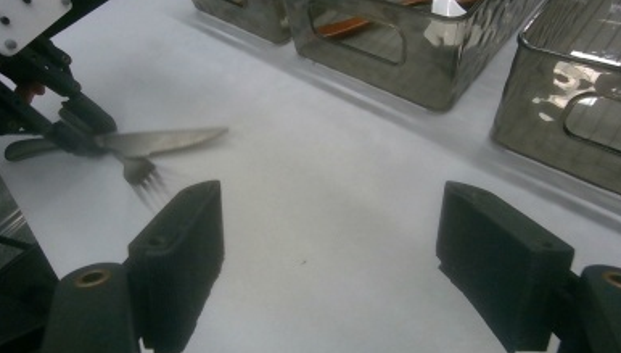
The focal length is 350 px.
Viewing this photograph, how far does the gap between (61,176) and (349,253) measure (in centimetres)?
25.8

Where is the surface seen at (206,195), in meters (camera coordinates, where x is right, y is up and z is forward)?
(-0.026, -0.005, 0.086)

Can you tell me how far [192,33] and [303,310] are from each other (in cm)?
31.9

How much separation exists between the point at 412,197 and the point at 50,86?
28.9 centimetres

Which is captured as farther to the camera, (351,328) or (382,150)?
(382,150)

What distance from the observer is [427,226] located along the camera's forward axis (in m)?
0.21

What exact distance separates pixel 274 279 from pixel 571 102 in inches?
7.27

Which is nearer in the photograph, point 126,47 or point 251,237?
point 251,237

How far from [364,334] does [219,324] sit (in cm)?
8.4

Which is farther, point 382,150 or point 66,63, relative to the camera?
point 66,63

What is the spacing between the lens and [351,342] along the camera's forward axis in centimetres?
18.5

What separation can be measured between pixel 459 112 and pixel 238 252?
0.18m

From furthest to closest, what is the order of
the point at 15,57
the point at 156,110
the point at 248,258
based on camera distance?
the point at 156,110, the point at 15,57, the point at 248,258

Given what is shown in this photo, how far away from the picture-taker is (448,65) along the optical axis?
0.720 ft

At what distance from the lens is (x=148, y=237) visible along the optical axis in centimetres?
6.8

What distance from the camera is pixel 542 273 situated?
0.07m

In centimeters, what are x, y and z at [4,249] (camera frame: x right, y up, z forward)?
(-101.7, -24.0, 111.7)

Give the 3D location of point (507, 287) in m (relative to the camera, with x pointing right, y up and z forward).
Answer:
(0.041, -0.023, 0.074)

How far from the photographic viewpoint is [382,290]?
0.644 ft

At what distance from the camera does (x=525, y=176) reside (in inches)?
8.56

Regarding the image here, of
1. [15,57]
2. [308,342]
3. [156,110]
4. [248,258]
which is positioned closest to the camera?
[308,342]

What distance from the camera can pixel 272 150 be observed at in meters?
0.27

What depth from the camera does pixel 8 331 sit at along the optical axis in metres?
0.25
